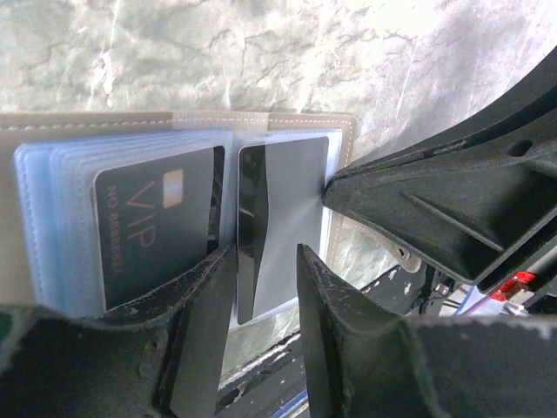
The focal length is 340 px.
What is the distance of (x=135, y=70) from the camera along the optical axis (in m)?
0.10

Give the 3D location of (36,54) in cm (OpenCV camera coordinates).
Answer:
(-6.3, -4.1, 8.8)

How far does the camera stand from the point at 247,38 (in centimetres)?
12.5

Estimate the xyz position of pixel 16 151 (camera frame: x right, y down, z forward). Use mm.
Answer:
(-72, -16, 93)

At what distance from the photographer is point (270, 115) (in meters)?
0.14

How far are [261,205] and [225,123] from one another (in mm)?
39

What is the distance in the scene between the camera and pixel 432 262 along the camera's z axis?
0.16m

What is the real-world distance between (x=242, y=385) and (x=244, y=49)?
0.575 ft

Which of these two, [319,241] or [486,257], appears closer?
[486,257]

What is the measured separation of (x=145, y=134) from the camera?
0.366ft

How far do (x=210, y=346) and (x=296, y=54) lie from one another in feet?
0.38

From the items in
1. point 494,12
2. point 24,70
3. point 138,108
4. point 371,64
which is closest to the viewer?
point 24,70

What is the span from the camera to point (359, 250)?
0.740ft

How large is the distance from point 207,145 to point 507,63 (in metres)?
0.28

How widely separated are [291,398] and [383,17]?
0.789 ft

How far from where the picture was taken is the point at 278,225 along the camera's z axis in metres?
0.16

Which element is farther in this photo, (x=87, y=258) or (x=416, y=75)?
(x=416, y=75)

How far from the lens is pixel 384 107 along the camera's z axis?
0.622 feet

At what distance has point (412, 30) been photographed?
0.598 feet

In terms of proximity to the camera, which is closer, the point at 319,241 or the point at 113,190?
the point at 113,190

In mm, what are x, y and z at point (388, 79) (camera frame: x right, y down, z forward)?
(60, -71, 184)

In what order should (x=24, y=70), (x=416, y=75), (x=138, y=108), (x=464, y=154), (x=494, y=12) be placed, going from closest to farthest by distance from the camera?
(x=24, y=70), (x=138, y=108), (x=464, y=154), (x=416, y=75), (x=494, y=12)
